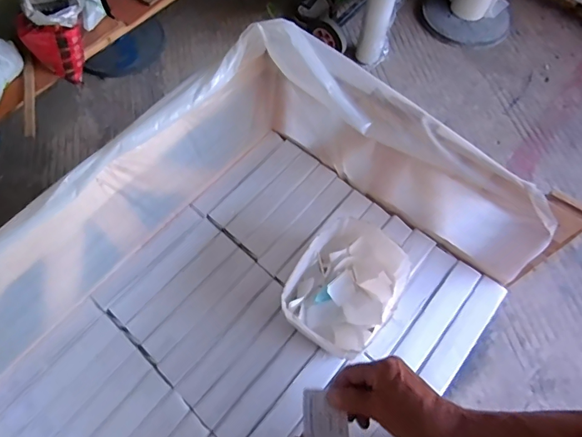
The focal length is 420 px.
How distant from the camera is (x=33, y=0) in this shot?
4.911 feet

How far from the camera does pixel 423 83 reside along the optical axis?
191.6cm

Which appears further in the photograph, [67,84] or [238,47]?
[67,84]

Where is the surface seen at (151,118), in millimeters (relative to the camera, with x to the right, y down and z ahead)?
(-280, -200, 825)

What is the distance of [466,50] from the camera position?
2030mm

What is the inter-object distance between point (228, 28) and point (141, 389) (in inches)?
68.78

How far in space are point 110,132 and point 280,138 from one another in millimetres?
962

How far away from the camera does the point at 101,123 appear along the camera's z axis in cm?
175.2

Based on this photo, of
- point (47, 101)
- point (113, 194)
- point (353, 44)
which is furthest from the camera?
point (353, 44)

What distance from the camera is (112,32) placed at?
1774 millimetres

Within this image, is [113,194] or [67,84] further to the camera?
[67,84]

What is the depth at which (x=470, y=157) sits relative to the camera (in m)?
0.78

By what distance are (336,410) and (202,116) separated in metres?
0.66

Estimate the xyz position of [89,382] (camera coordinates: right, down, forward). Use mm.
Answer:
(-433, 347, 919)

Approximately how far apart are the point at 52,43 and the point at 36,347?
118.2 centimetres

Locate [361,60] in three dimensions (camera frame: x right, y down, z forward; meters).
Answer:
(0.329, -0.744, 1.960)

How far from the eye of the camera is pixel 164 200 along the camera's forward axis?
100.7 centimetres

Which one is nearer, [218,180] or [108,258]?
[108,258]

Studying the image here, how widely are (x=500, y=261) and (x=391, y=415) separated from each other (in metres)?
0.64

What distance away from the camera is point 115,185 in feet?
2.75

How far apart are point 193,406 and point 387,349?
16.89 inches

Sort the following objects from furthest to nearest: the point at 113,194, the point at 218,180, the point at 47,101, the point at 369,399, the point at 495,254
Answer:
the point at 47,101 > the point at 218,180 > the point at 495,254 > the point at 113,194 > the point at 369,399

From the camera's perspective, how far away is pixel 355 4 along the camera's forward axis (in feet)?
6.66
